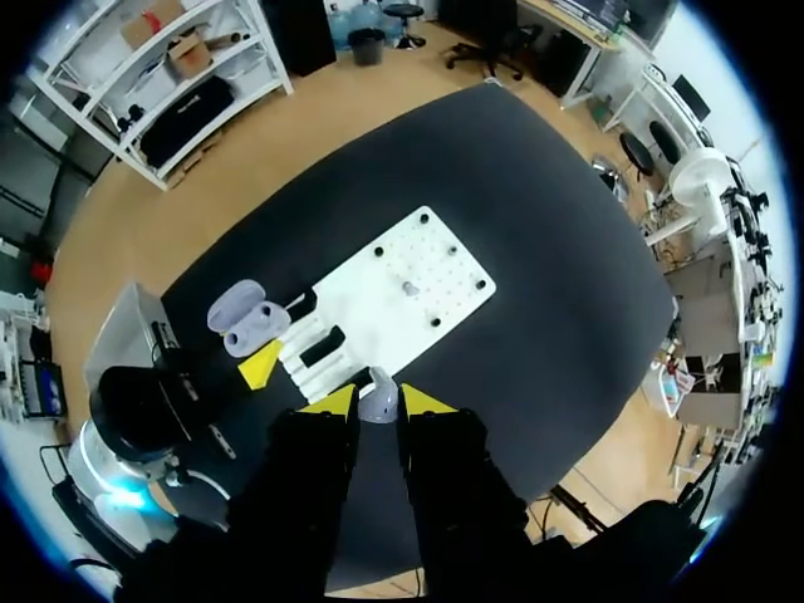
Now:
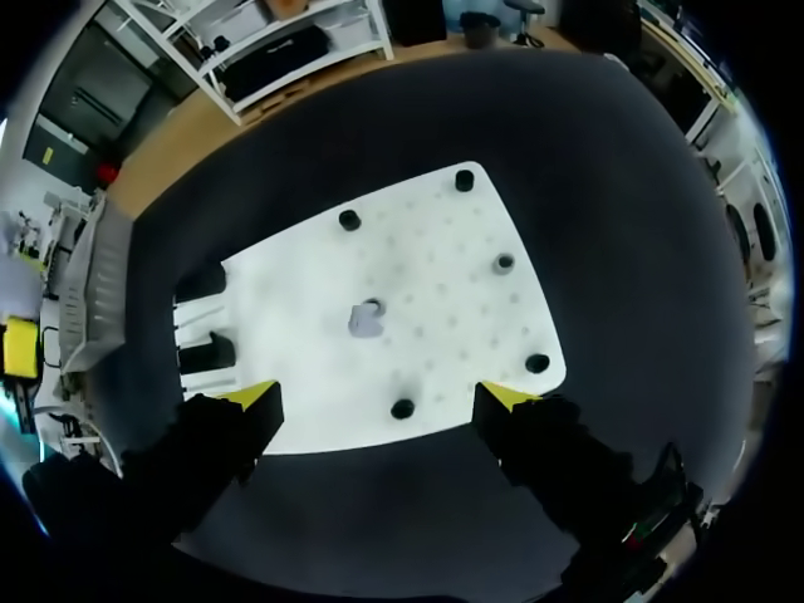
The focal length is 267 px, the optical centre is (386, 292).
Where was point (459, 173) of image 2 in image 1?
[421, 216]
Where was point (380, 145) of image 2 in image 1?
[372, 206]
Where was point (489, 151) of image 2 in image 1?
[430, 195]
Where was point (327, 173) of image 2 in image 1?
[349, 229]
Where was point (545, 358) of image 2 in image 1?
[483, 281]
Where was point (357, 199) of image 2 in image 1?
[375, 240]
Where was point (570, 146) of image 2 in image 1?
[469, 177]
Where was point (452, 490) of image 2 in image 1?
[472, 356]
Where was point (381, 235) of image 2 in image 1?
[395, 254]
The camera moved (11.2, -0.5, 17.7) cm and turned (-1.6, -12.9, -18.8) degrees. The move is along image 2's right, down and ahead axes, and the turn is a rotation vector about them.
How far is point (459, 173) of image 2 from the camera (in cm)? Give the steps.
In image 1: (421, 216)
Lens distortion: too large to triangulate
Depth ≈ 15.3 cm
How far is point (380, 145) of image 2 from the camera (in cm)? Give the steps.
In image 1: (372, 206)
Lens distortion: too large to triangulate
Depth ≈ 19.3 cm
